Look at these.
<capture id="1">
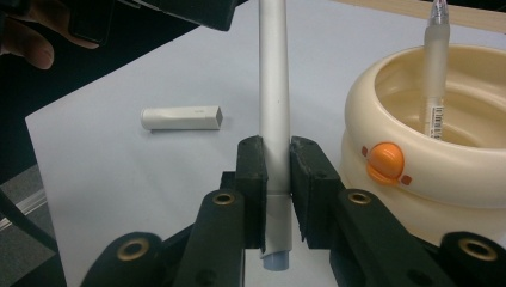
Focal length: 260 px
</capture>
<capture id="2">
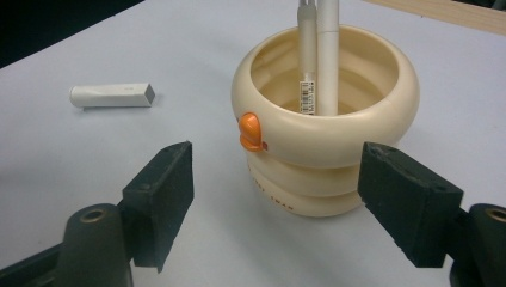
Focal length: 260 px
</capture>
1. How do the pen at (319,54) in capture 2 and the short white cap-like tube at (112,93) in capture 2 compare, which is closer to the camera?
The nearer one is the pen.
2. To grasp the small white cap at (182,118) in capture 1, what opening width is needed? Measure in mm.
About 25 mm.
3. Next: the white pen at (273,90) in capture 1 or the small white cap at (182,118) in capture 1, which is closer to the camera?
I'd say the white pen.
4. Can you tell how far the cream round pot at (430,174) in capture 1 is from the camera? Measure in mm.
Depth: 108 mm.
